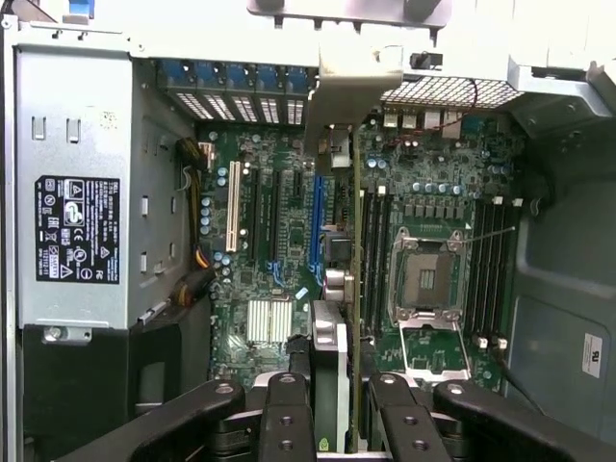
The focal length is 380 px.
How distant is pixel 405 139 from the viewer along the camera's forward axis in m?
0.368

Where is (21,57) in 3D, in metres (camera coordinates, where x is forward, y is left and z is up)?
(0.218, 0.166, 0.104)

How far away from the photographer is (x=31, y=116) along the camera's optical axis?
0.221 m

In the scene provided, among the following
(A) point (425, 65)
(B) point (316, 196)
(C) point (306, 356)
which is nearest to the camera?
(C) point (306, 356)

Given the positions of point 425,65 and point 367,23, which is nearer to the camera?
point 425,65

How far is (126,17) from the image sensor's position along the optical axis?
0.372m

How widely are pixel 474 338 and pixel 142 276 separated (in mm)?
314

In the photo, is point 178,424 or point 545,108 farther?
point 545,108

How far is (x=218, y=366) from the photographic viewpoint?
385 mm

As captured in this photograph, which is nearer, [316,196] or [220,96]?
[220,96]

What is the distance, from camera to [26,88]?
22.0 cm

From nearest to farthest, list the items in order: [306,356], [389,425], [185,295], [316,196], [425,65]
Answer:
[389,425] → [306,356] → [425,65] → [185,295] → [316,196]

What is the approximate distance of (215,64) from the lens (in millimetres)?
248

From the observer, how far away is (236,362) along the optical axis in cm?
38.5

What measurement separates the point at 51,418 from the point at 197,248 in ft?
0.540

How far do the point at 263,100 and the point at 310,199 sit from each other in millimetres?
119

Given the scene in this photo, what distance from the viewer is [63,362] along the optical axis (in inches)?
9.15

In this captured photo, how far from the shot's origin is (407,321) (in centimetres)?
37.7

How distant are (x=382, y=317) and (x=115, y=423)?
0.820ft

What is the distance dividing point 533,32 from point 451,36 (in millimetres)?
87

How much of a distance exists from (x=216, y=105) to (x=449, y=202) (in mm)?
240

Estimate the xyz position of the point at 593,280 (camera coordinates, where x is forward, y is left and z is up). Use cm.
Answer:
(29.0, -22.2, -3.5)

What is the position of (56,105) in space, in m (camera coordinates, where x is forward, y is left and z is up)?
(0.221, 0.148, 0.077)
